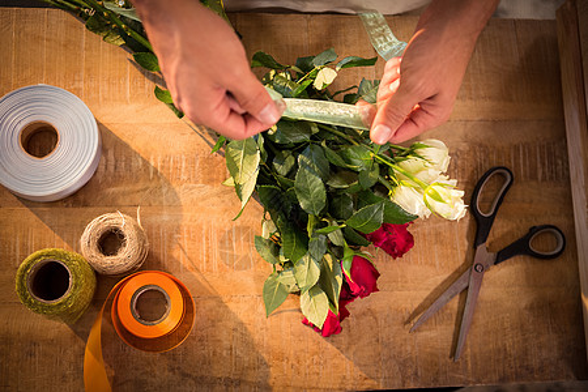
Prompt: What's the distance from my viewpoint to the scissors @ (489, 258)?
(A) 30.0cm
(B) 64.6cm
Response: B

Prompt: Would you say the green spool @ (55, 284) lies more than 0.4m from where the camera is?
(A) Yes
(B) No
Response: A

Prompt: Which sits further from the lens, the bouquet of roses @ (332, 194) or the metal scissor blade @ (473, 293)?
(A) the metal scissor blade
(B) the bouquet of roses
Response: A

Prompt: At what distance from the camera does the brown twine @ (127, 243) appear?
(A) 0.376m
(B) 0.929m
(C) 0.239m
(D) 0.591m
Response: D

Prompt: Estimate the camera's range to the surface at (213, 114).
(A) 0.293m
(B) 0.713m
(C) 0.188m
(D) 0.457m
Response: D

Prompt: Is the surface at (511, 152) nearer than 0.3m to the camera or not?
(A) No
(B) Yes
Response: A

